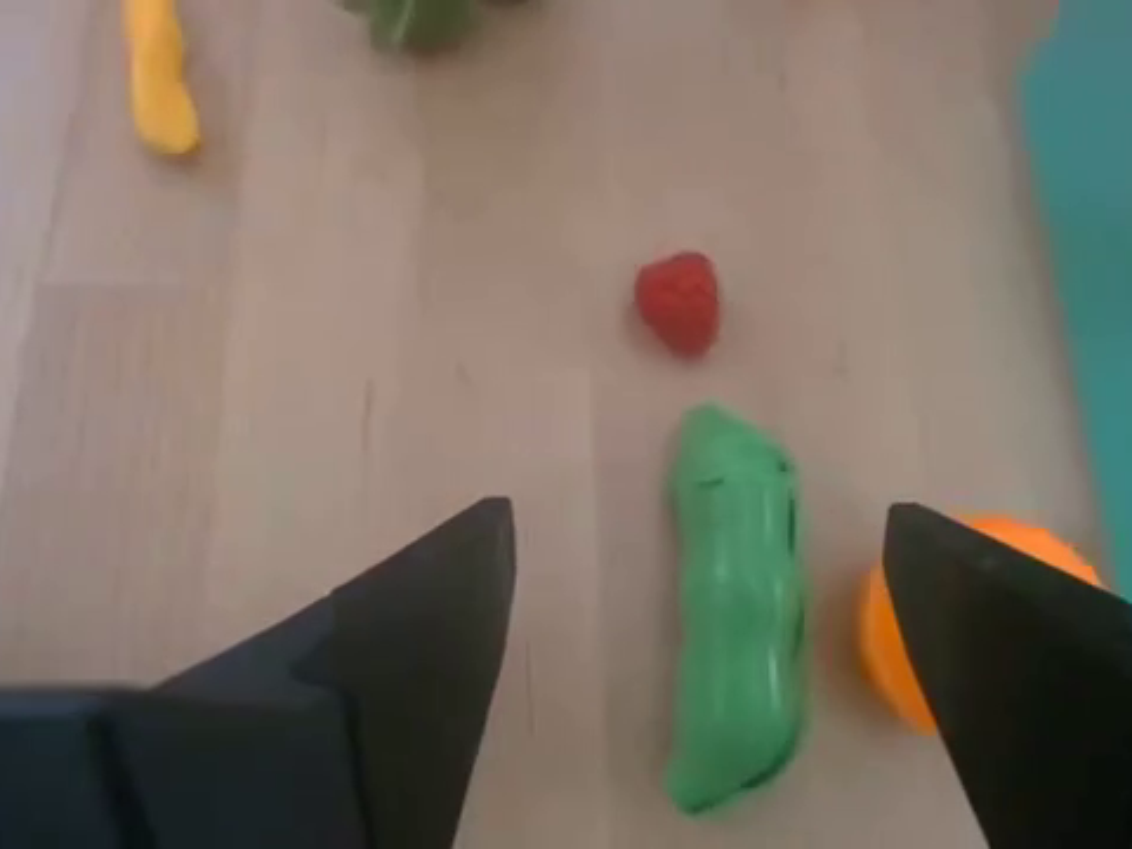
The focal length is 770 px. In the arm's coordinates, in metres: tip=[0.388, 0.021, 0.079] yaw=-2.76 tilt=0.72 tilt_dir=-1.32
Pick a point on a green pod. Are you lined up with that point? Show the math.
Green pod: at (741, 682)
Where the gripper would land, going straight down: (636, 616)
Offset right in the picture: about 0.019 m
Offset up in the picture: about -0.016 m
Picture right, in the arm's axes = (cos(yaw), sin(yaw)) = (cos(-2.76), sin(-2.76)) = (-0.928, -0.372)
Picture up, in the arm's axes = (-sin(yaw), cos(yaw)) = (0.372, -0.928)
Move = offset right * picture right + offset up * picture up = 0.019 * (-0.928, -0.372) + (-0.016) * (0.372, -0.928) = (-0.024, 0.008) m
New position = tip + move = (0.388, 0.021) + (-0.024, 0.008) = (0.364, 0.029) m
Length of the move = sqrt((-0.024)^2 + 0.008^2) = 0.025 m
Lined up (within 0.02 m)? 0.025 >= 0.02, so no
